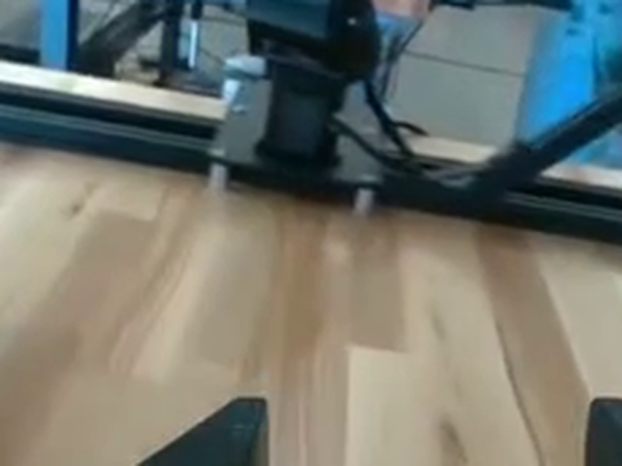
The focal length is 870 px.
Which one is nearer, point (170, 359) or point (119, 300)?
point (170, 359)

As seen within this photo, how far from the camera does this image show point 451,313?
52.2 centimetres

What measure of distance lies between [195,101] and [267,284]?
30.6cm

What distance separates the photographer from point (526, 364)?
1.582ft

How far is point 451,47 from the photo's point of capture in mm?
3343

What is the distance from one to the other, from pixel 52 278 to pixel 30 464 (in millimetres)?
154

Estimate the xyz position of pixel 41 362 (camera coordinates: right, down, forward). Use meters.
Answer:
(-0.128, 0.062, 0.421)

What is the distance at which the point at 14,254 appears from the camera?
0.51 meters

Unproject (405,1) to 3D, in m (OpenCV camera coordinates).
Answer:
(0.180, -0.435, 1.671)

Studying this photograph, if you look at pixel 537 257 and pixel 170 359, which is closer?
pixel 170 359

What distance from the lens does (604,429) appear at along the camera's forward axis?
0.10 metres

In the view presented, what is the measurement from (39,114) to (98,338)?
0.940ft

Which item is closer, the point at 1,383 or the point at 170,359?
the point at 1,383

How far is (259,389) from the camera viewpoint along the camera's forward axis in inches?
16.74

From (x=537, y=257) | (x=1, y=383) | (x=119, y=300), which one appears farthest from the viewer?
(x=537, y=257)

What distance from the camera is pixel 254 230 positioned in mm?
587

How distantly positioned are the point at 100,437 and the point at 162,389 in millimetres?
46

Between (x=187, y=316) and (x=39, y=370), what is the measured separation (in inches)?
3.50

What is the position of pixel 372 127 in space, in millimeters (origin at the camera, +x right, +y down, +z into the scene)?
(52, -85, 726)

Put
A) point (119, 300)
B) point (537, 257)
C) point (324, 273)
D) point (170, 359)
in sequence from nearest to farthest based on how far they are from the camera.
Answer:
point (170, 359) < point (119, 300) < point (324, 273) < point (537, 257)

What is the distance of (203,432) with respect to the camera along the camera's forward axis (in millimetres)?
92

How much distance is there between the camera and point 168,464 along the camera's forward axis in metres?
0.08

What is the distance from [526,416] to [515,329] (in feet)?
0.29
